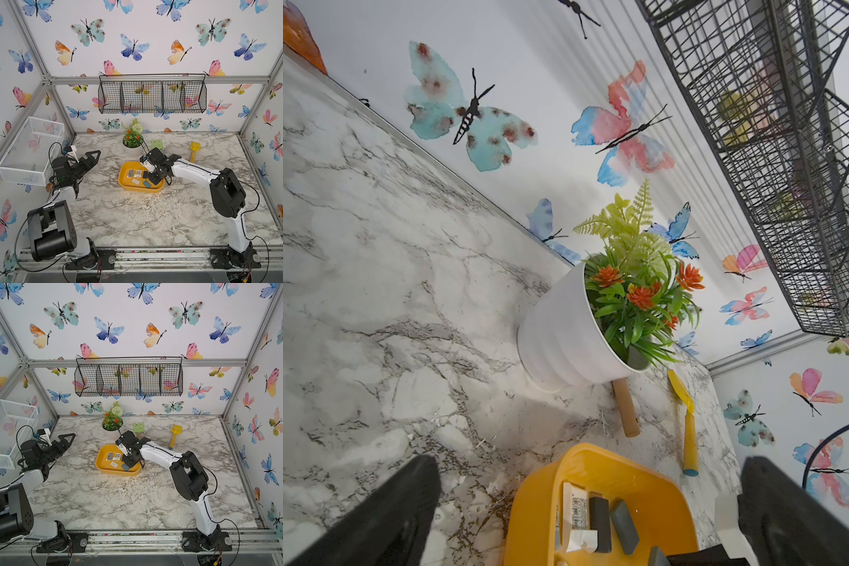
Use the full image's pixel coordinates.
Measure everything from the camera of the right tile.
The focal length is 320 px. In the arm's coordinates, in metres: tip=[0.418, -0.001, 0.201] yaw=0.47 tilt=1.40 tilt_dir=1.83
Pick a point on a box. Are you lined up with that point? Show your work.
Box: at (537, 501)
Going straight down, the gripper lands at: (328, 556)
Offset right in the image ≈ 0.107 m
Offset up in the image ≈ 0.039 m
Image right, in the arm's axes = (cos(yaw), sin(yaw)) = (cos(0.47), sin(0.47)) = (0.892, 0.453)
Image up, in the arm's axes = (-sin(yaw), cos(yaw)) = (-0.453, 0.892)
Move = offset right * image right + offset up * image up = 0.107 * (0.892, 0.453) + 0.039 * (-0.453, 0.892) = (0.078, 0.083) m
New position = tip + move = (0.418, -0.001) + (0.078, 0.083) = (0.496, 0.082) m
Length of the move = sqrt(0.078^2 + 0.083^2) = 0.114 m
Lined up (within 0.02 m)? 0.114 >= 0.02, so no
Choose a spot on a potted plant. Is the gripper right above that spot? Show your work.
Potted plant: at (560, 338)
Going straight down, the gripper lands at: (328, 556)
Offset right in the image ≈ 0.092 m
Offset up in the image ≈ 0.162 m
Image right, in the arm's axes = (cos(yaw), sin(yaw)) = (cos(0.47), sin(0.47)) = (0.892, 0.453)
Image up, in the arm's axes = (-sin(yaw), cos(yaw)) = (-0.453, 0.892)
Move = offset right * image right + offset up * image up = 0.092 * (0.892, 0.453) + 0.162 * (-0.453, 0.892) = (0.009, 0.186) m
New position = tip + move = (0.418, -0.001) + (0.009, 0.186) = (0.427, 0.185) m
Length of the move = sqrt(0.009^2 + 0.186^2) = 0.186 m
Lined up (within 0.02 m)? 0.186 >= 0.02, so no
